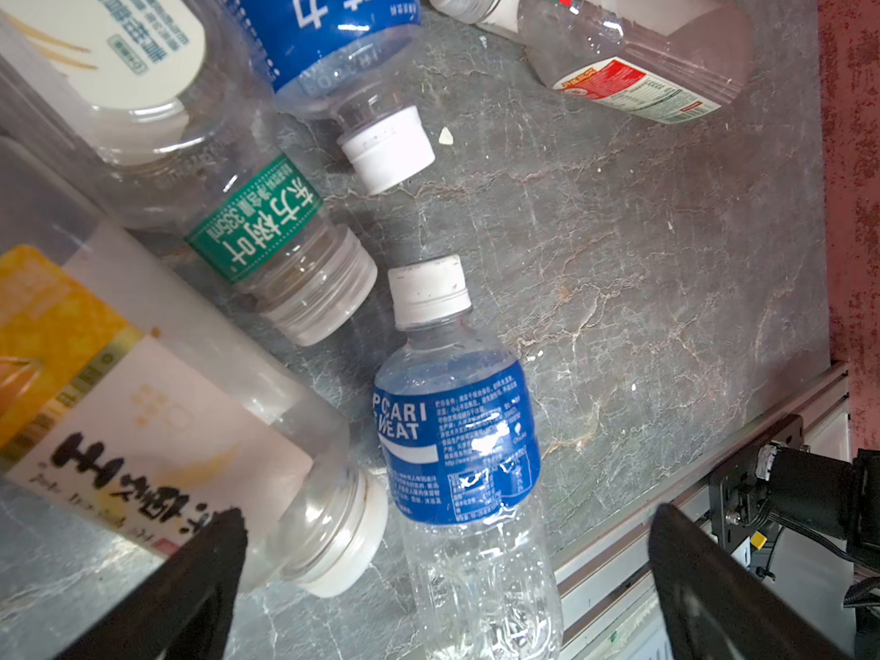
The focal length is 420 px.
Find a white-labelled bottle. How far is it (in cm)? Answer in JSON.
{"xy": [38, 347], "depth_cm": 8.8}
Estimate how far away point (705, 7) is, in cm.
24.4
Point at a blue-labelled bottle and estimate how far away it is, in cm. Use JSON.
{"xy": [453, 411], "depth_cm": 14.7}
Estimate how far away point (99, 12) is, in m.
0.092
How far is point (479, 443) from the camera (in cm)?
14.9
